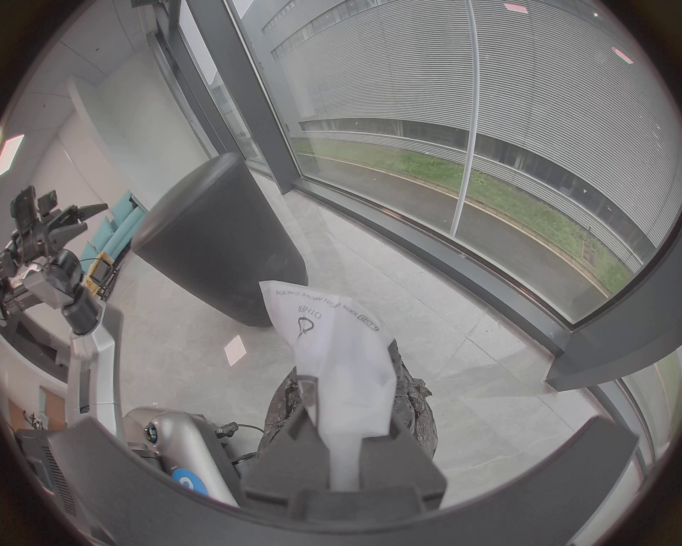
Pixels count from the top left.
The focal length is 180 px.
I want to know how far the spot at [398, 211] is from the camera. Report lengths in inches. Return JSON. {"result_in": 25.4}
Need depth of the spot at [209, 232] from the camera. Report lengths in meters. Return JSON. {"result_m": 0.287}
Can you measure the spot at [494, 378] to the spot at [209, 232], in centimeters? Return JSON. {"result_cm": 70.5}
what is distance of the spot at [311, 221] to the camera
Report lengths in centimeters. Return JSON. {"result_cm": 83.7}
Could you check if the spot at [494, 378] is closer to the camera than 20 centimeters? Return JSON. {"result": false}
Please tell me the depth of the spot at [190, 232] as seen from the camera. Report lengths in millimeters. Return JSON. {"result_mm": 261}
